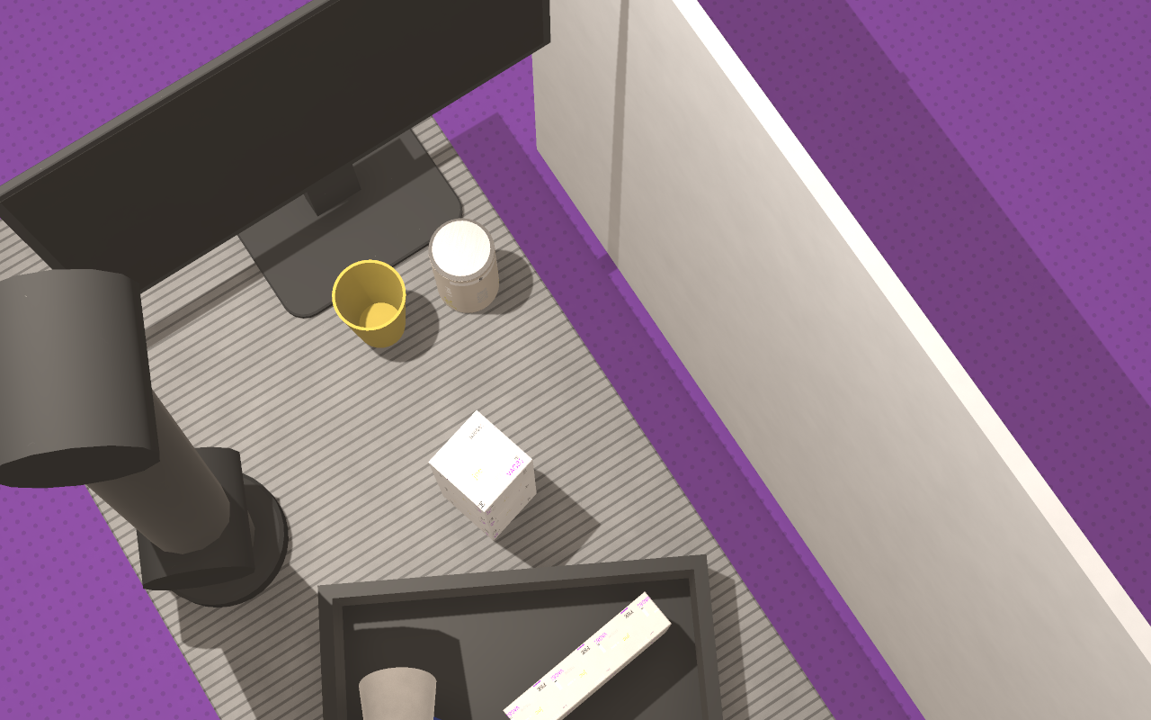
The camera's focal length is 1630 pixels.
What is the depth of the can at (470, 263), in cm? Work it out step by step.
Actual size ≈ 6.3 cm
Endpoints: (434, 273), (496, 257)
Apparent size = √((496 − 434)² + (273 − 257)²) = 64 px
Distance from the camera = focal length × actual size ÷ apparent size = 1630 × 6.3 ÷ 64 = 160.5 cm
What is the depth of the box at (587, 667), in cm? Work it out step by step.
Actual size ≈ 4.2 cm
Endpoints: (573, 651), (602, 685)
Apparent size = √((602 − 573)² + (685 − 651)²) = 45 px
Distance from the camera = focal length × actual size ÷ apparent size = 1630 × 4.2 ÷ 45 = 152.1 cm
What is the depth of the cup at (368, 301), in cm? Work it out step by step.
Actual size ≈ 8.7 cm
Endpoints: (368, 260), (368, 345)
Apparent size = 345 − 260 = 85 px
Distance from the camera = focal length × actual size ÷ apparent size = 1630 × 8.7 ÷ 85 = 166.8 cm
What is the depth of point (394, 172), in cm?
176.4
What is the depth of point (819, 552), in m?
2.359
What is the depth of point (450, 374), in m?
1.719
